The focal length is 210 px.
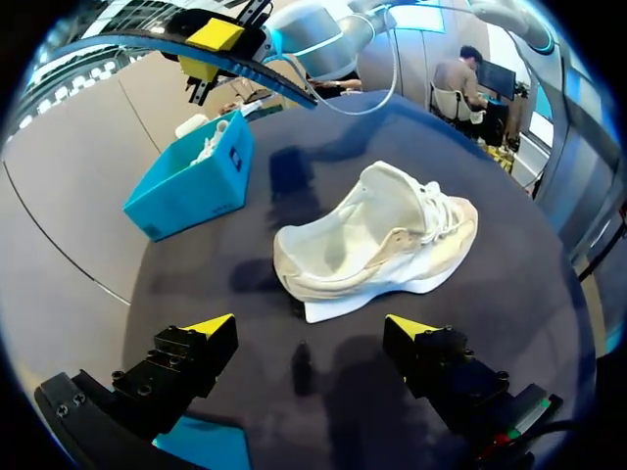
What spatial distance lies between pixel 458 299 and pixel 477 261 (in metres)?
0.07

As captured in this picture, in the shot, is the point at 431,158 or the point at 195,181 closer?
the point at 195,181

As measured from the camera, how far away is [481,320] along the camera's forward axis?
187mm

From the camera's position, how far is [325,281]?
0.618 ft

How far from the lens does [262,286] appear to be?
30.1 centimetres

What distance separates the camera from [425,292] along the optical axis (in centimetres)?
22.9

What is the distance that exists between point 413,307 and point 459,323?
7.0 centimetres

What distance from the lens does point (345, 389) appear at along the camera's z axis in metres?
0.19

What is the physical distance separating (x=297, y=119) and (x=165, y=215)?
0.57 meters

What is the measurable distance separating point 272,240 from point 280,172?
8.07 inches

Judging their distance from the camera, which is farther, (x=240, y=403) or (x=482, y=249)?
(x=482, y=249)

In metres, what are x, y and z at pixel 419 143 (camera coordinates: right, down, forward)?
(0.278, -0.248, 0.437)

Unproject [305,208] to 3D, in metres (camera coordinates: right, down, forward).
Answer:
(-0.011, -0.059, 0.380)

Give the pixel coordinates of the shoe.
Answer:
(377, 245)

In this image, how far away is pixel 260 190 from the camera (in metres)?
0.45

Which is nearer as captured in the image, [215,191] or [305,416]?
[305,416]

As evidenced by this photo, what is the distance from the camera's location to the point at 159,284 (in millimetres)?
356

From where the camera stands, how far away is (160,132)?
163.0 cm
